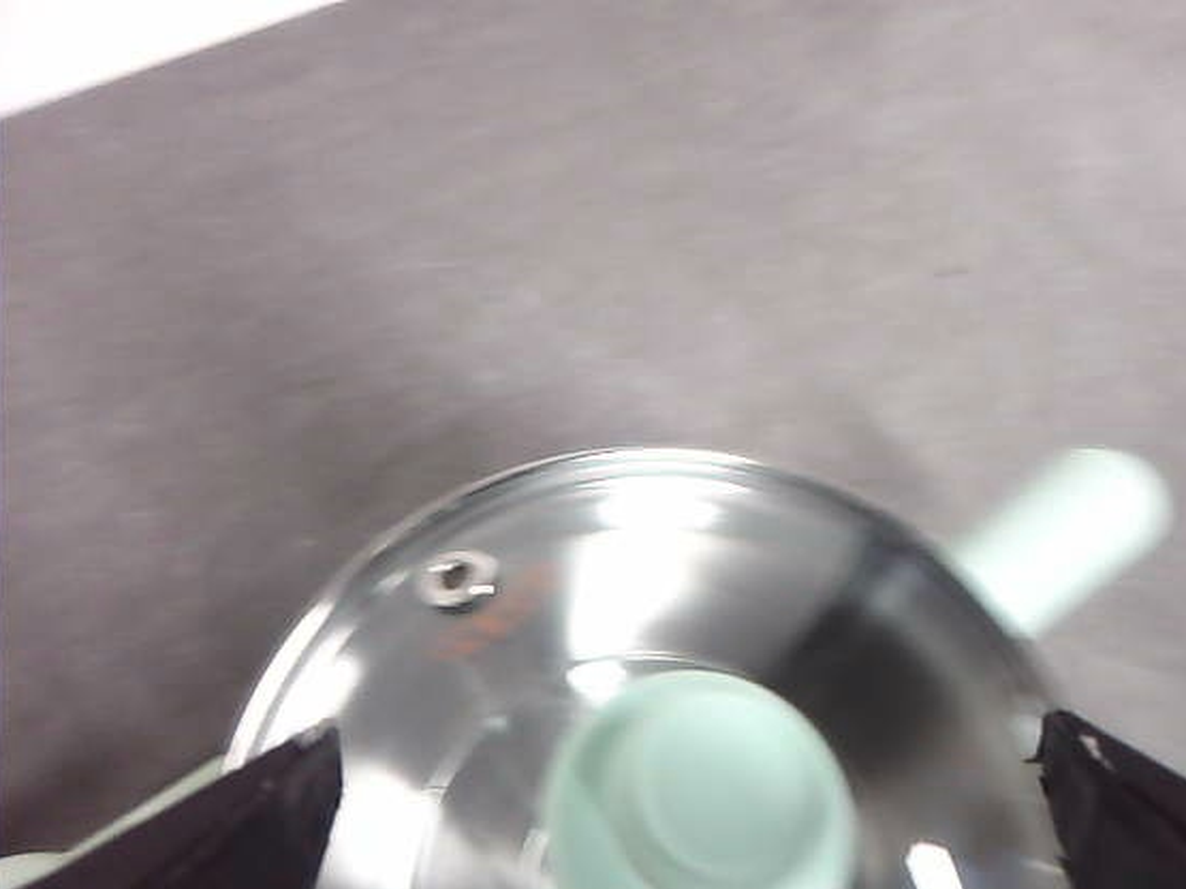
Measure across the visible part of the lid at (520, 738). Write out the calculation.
Physical span ≈ 14.6 cm
Opposite edges: (233, 741), (1009, 735)
Apparent span = √((1009 - 233)² + (741 - 735)²) = 776 px
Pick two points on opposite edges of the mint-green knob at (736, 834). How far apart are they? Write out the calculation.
Physical span ≈ 4.7 cm
Opposite edges: (550, 834), (853, 834)
Apparent span = 853 - 550 = 303 px
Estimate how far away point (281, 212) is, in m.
0.402
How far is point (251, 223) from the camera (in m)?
0.398
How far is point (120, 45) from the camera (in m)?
0.418
